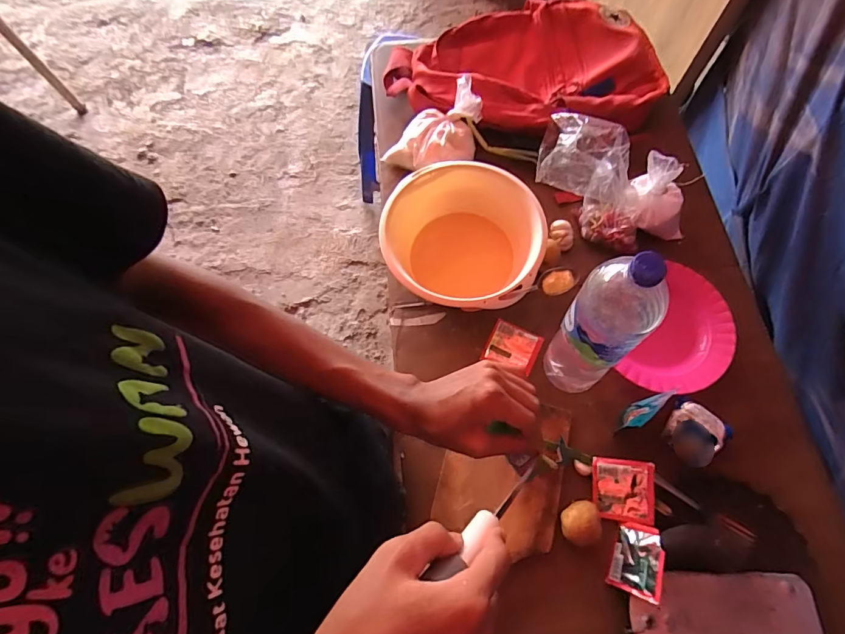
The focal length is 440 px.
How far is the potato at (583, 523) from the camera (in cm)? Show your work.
Opposite edges: (581, 500), (581, 547)
Physical size ~ 6.3 cm
Size in the image = 547 - 500 = 47 px
Distance = focal length * physical size / size in the image = 440 * 6.3 / 47 = 59.0 cm
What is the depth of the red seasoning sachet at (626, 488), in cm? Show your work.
Opposite edges: (623, 459), (623, 525)
Physical size ~ 8.8 cm
Size in the image = 525 - 459 = 66 px
Distance = focal length * physical size / size in the image = 440 * 8.8 / 66 = 58.7 cm
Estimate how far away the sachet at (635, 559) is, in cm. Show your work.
Opposite edges: (643, 527), (643, 600)
Physical size ~ 9.2 cm
Size in the image = 600 - 527 = 73 px
Distance = focal length * physical size / size in the image = 440 * 9.2 / 73 = 55.5 cm
